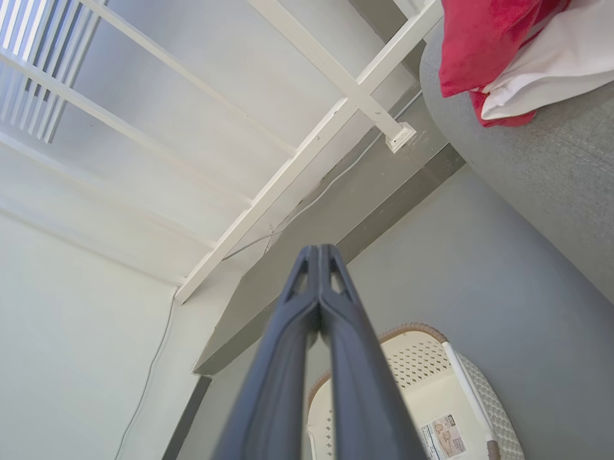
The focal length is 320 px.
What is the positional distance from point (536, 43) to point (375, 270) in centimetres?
58.5

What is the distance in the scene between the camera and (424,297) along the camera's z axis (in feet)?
1.977

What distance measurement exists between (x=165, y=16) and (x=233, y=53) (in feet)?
0.608

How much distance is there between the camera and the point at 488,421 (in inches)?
12.02

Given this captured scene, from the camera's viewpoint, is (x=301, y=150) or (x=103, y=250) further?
(x=103, y=250)

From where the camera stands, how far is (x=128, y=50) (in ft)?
2.681

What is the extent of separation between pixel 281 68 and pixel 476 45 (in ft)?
2.565

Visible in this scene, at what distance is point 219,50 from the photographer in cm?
84.1

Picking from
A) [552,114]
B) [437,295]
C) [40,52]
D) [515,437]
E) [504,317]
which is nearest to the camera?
[552,114]

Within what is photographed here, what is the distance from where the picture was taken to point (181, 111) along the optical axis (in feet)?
3.046

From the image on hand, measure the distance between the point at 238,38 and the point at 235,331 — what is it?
0.849m

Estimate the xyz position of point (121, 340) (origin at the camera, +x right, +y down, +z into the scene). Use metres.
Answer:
(-0.576, 0.345, 0.971)

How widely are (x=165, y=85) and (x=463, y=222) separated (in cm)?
85.6

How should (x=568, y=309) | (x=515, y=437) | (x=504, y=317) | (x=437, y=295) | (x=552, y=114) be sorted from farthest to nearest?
(x=437, y=295) > (x=504, y=317) > (x=568, y=309) > (x=515, y=437) > (x=552, y=114)

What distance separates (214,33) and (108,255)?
697mm

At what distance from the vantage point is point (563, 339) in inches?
15.91

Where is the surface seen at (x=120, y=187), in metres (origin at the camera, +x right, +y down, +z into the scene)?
(-0.621, -0.143, 1.043)

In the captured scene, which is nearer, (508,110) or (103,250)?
(508,110)

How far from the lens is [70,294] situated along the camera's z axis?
2.943 feet

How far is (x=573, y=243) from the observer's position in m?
0.245

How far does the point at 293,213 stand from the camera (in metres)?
1.077

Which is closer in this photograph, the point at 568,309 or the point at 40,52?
the point at 568,309

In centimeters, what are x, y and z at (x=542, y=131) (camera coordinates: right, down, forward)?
(17.3, -7.2, 22.3)
